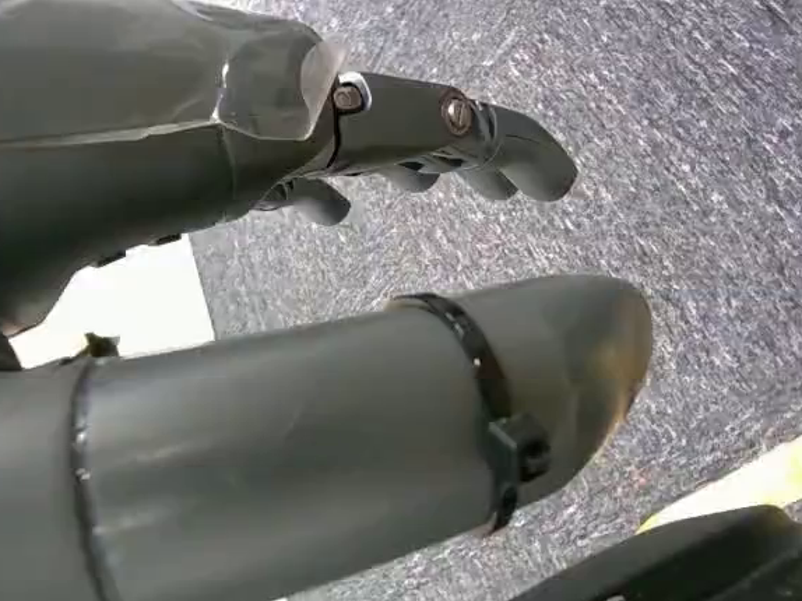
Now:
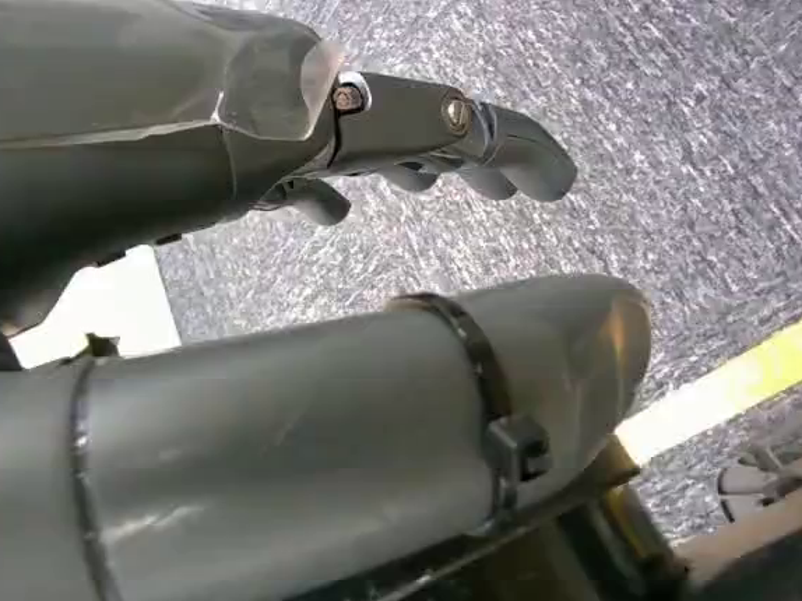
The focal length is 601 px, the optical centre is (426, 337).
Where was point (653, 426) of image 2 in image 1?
[744, 491]
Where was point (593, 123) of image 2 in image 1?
[663, 165]
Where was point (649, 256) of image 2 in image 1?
[732, 303]
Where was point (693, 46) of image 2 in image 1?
[774, 80]
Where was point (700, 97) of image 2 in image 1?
[784, 132]
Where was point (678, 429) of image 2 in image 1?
[775, 495]
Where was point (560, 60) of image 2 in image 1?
[626, 102]
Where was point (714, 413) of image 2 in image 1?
out of view
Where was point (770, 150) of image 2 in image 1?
out of view
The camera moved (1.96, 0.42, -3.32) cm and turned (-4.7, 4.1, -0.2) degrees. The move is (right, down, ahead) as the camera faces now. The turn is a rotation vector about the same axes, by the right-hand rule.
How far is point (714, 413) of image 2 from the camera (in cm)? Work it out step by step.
Match in image 1: out of view, so can't triangulate
Depth by eye ≈ 53.5 cm
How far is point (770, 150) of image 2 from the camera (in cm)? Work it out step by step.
Match in image 1: out of view, so can't triangulate
Depth by eye ≈ 50.1 cm
